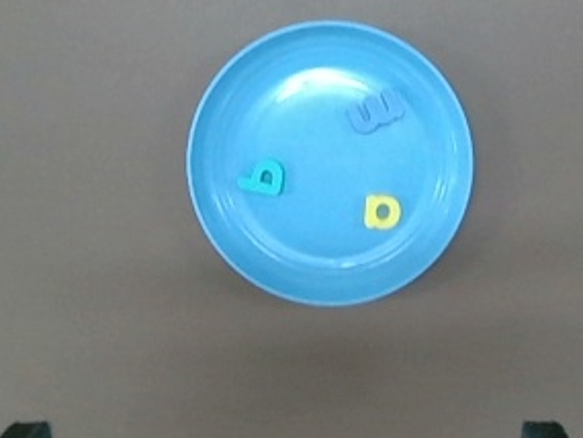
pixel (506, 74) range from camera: 55 centimetres.
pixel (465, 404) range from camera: 59 centimetres.
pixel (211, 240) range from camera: 56 centimetres.
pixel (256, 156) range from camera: 57 centimetres.
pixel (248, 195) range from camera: 57 centimetres.
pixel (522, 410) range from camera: 59 centimetres.
